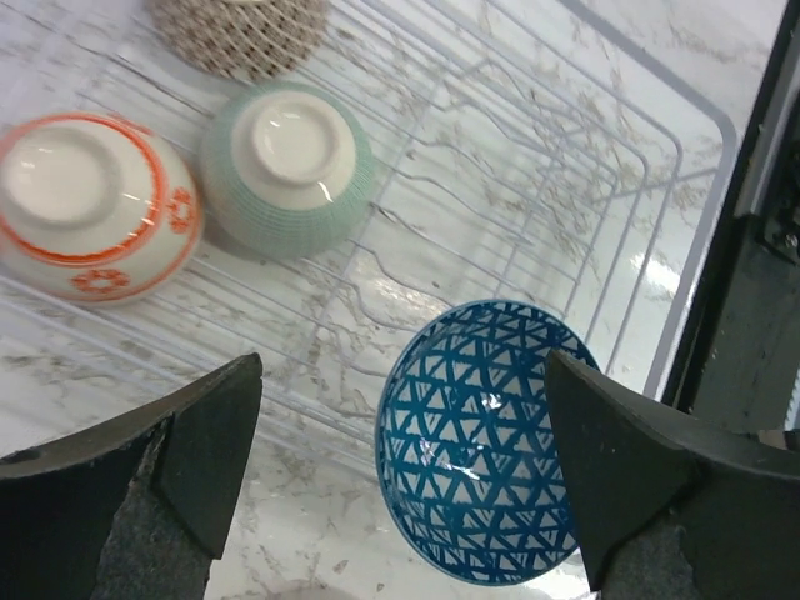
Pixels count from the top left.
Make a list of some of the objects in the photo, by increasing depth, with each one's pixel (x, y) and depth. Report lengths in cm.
white and orange bowl: [95, 209], 24.1 cm
light green bowl: [265, 214], 27.8 cm
brown patterned bowl: [243, 40], 28.6 cm
white wire dish rack: [526, 150], 41.1 cm

